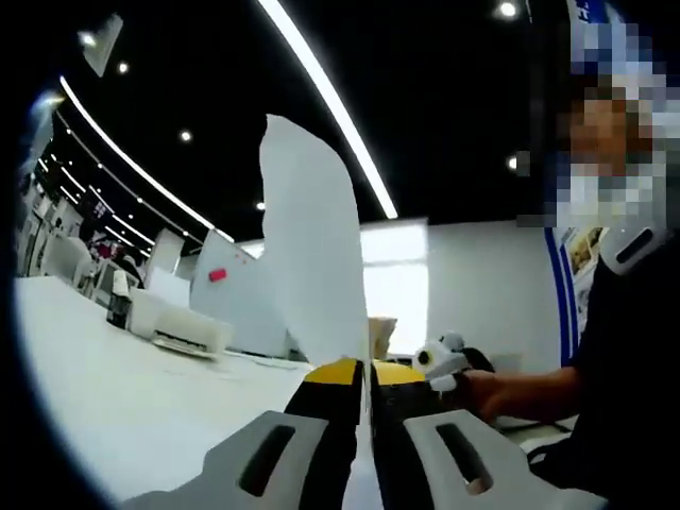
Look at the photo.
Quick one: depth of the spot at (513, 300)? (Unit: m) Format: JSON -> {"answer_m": 2.07}
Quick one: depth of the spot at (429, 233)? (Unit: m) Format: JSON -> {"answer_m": 2.90}
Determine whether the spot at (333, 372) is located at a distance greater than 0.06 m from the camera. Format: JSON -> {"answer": true}
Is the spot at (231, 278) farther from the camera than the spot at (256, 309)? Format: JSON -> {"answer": false}
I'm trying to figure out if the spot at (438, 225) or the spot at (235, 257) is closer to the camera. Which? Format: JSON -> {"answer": "spot at (235, 257)"}
